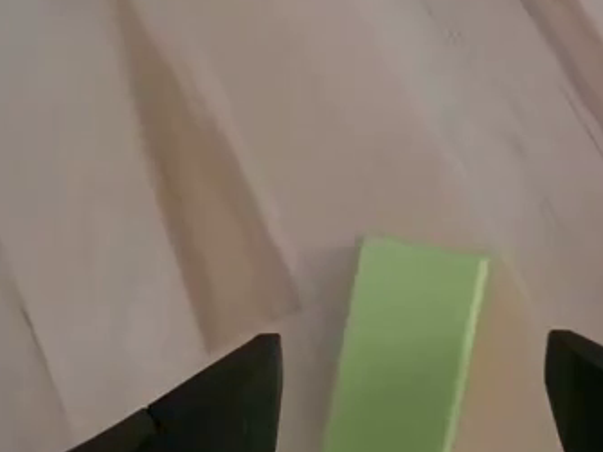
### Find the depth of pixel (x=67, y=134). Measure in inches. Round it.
about 7 inches

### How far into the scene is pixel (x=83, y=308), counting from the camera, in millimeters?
about 174 millimeters

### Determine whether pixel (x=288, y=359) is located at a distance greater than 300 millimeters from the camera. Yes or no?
no

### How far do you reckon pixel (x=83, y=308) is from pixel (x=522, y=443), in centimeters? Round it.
about 13 centimeters

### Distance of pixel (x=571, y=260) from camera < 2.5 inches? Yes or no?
no

